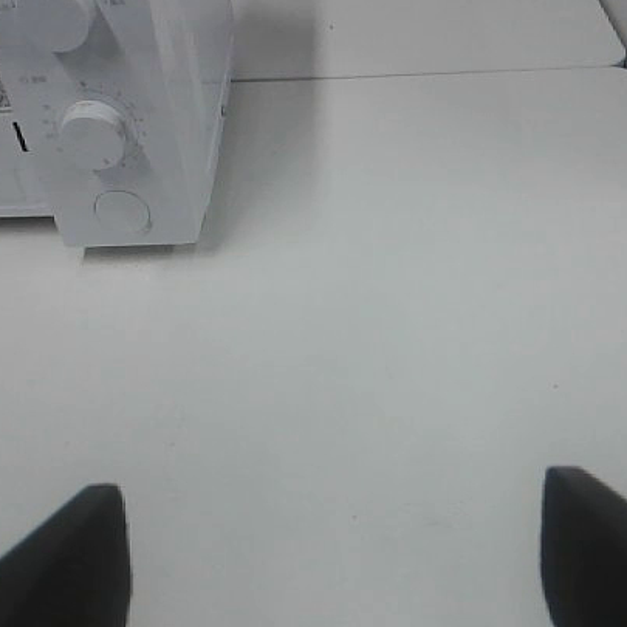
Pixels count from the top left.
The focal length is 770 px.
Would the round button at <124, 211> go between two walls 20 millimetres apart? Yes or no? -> no
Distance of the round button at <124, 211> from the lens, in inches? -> around 19.3 inches
